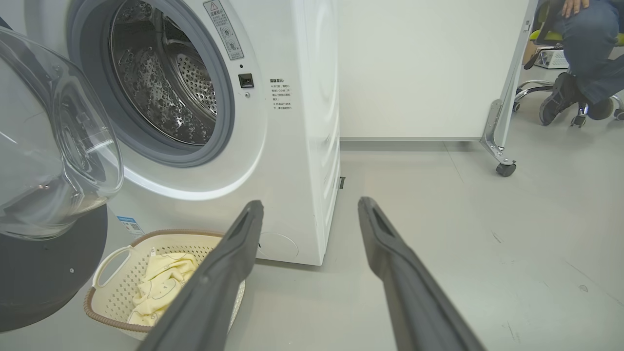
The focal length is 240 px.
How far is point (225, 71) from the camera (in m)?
0.379
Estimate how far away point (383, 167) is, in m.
0.968
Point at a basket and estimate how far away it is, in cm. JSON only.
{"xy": [109, 306], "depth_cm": 48.0}
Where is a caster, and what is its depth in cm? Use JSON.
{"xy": [505, 169], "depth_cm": 84.0}
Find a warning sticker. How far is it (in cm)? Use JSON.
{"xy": [228, 34], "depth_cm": 34.7}
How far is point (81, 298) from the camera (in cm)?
59.4
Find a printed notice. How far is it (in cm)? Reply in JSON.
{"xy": [280, 88], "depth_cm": 36.0}
